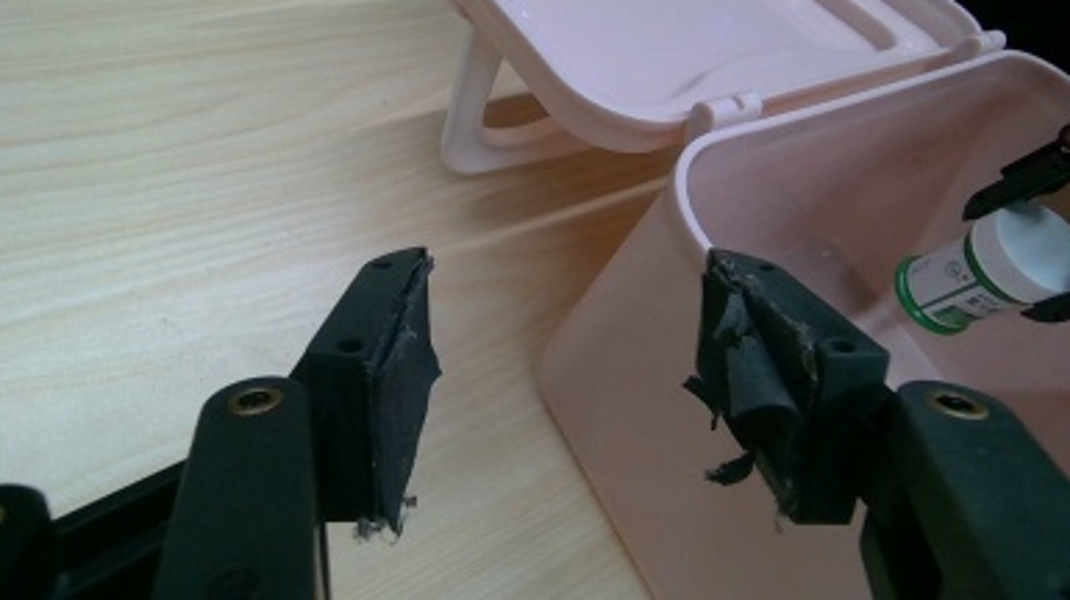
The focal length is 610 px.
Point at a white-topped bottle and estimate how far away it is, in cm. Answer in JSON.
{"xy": [1013, 262], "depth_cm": 22.8}
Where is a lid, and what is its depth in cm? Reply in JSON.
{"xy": [646, 23], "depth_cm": 24.4}
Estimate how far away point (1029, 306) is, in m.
0.235
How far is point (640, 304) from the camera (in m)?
0.169
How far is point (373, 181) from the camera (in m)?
0.274
